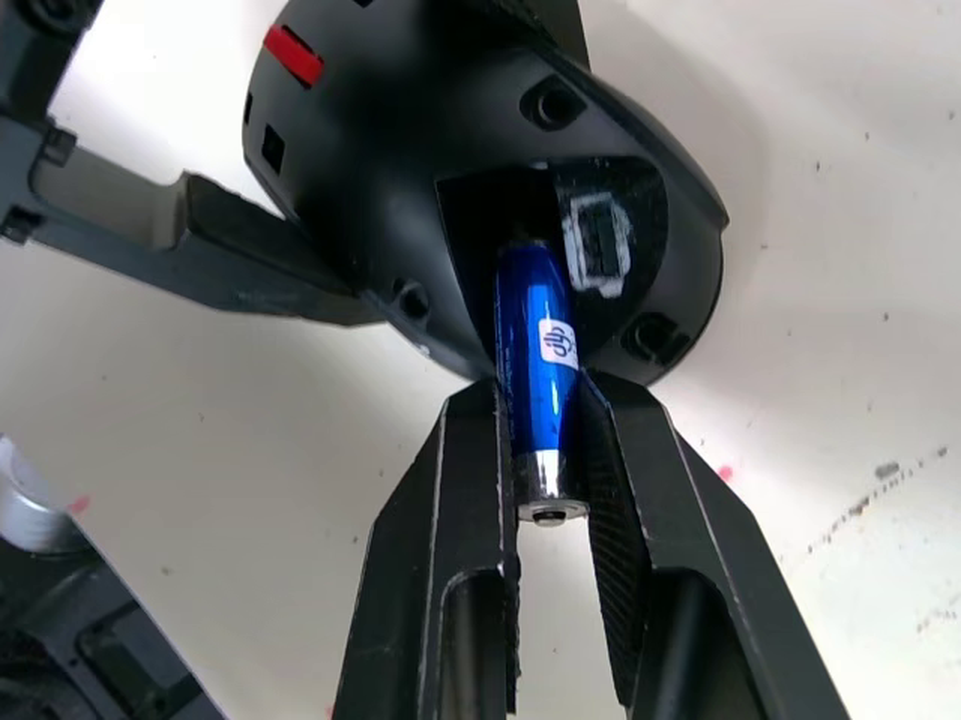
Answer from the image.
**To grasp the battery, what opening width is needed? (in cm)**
about 1.3cm

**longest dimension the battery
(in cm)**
about 4.8cm

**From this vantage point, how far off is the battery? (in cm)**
about 9.3cm

